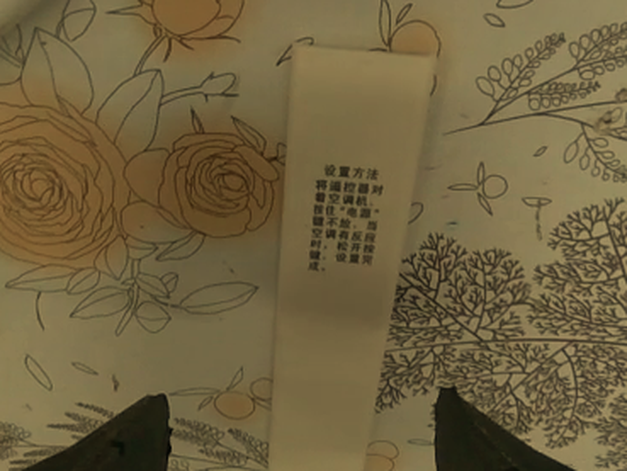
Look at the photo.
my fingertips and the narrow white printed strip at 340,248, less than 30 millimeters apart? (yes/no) No.
